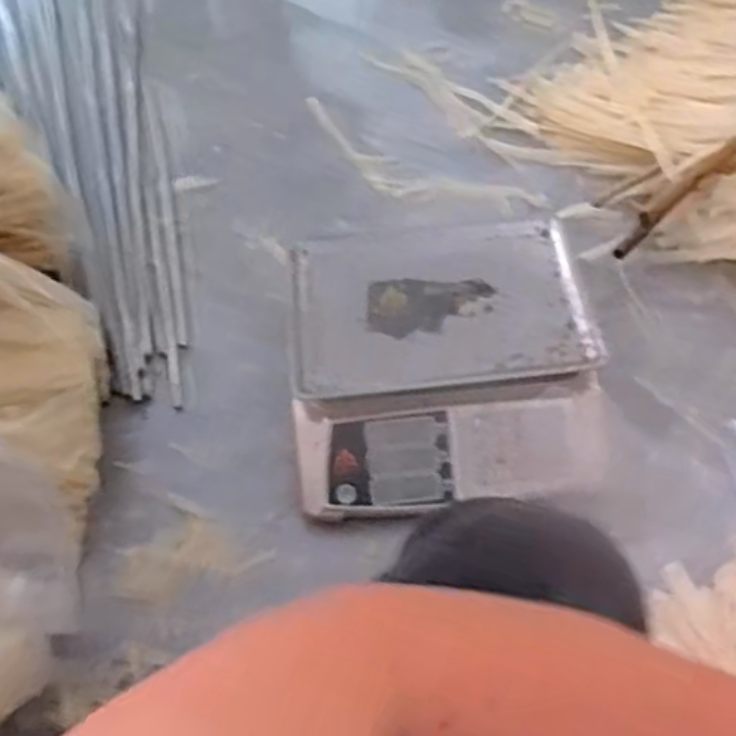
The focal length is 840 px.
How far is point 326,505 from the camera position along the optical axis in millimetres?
889

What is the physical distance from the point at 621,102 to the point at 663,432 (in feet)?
1.949

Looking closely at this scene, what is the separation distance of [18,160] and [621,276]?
775 mm

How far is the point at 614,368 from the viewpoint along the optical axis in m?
0.993

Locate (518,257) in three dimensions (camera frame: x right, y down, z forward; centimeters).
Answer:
(18.4, -13.3, 100.1)

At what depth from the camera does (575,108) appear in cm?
128.0

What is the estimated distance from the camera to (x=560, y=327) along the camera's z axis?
916mm

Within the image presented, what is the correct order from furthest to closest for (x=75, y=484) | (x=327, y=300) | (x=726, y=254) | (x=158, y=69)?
(x=158, y=69), (x=726, y=254), (x=327, y=300), (x=75, y=484)

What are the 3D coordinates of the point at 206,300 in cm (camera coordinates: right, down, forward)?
(-20.3, -8.6, 110.3)

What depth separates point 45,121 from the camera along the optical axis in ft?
4.371

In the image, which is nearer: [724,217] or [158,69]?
[724,217]

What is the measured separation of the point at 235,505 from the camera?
939 mm

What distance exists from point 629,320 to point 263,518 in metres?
0.524

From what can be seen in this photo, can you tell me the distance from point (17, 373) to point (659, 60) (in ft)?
3.350

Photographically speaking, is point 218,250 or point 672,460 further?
point 218,250

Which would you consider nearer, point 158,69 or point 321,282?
point 321,282

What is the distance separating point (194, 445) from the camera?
98.4cm

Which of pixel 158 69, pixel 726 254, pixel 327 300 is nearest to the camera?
pixel 327 300

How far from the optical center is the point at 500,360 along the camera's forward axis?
89.3cm

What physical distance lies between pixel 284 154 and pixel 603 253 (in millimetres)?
489

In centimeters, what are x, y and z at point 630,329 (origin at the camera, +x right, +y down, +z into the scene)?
(34.1, -5.0, 105.5)

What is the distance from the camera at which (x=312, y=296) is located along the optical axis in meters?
0.966

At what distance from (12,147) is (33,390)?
1.238 feet
